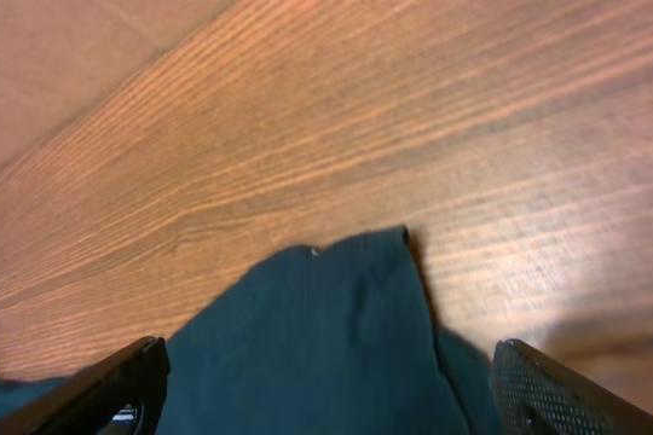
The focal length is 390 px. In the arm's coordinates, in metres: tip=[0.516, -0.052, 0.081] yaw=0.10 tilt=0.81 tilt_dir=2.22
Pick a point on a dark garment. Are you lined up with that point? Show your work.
Dark garment: pixel (315, 354)
Where the gripper would land if lowered straight down: (424, 338)
Error right in the picture ≈ -0.055 m
Error up in the picture ≈ -0.009 m
Picture right, in the arm's axes = (cos(yaw), sin(yaw)) = (cos(0.10), sin(0.10)) = (0.995, 0.100)
Picture up, in the arm's axes = (-sin(yaw), cos(yaw)) = (-0.100, 0.995)
Move = error right × picture right + error up × picture up = -0.055 × (0.995, 0.100) + (-0.009) × (-0.100, 0.995) = (-0.054, -0.014) m
New position = tip + move = (0.516, -0.052) + (-0.054, -0.014) = (0.462, -0.066) m
Length of the move = √((-0.054)² + (-0.014)²) = 0.056 m
Lined up (within 0.02 m)? 0.056 ≥ 0.02, so no
